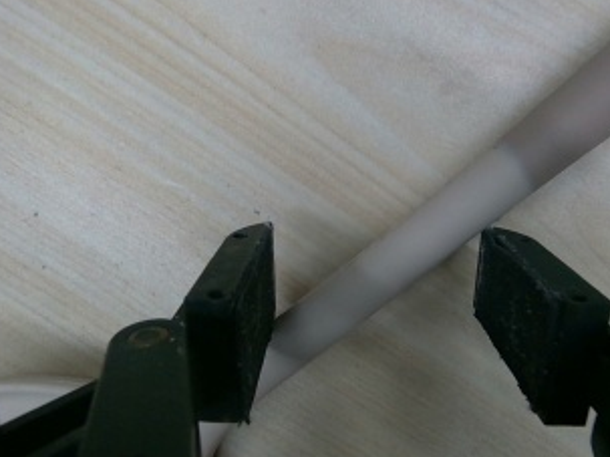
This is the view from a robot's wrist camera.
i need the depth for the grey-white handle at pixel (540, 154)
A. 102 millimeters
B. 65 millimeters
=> A
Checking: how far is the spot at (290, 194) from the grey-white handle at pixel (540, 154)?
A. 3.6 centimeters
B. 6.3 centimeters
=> B
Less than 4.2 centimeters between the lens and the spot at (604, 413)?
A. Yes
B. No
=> B
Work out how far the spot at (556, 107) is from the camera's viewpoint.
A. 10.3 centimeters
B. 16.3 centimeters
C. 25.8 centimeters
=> A
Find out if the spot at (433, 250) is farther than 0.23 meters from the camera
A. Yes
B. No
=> B
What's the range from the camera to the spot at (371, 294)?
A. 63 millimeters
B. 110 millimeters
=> B
